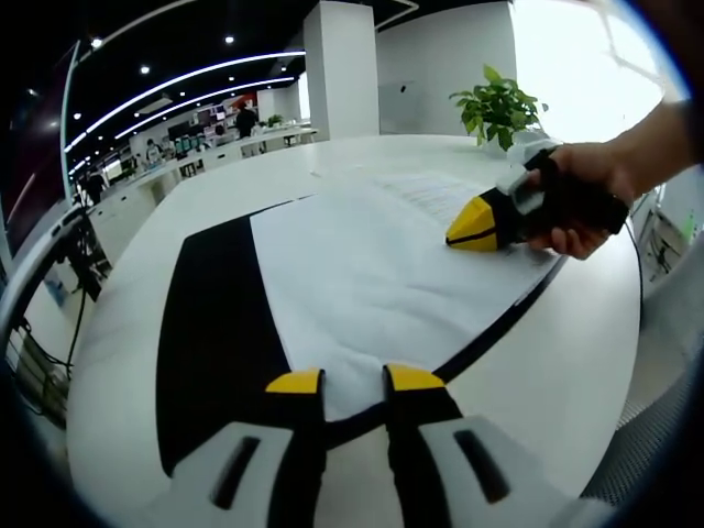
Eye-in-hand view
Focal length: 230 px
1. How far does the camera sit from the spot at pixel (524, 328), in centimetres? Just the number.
13.4
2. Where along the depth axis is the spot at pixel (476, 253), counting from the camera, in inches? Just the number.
7.5
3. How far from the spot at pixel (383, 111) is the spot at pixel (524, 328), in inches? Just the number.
156.2
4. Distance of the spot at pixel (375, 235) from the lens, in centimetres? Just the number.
23.1
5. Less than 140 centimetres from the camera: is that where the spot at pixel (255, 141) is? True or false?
false
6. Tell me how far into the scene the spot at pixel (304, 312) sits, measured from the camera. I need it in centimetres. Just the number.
16.0
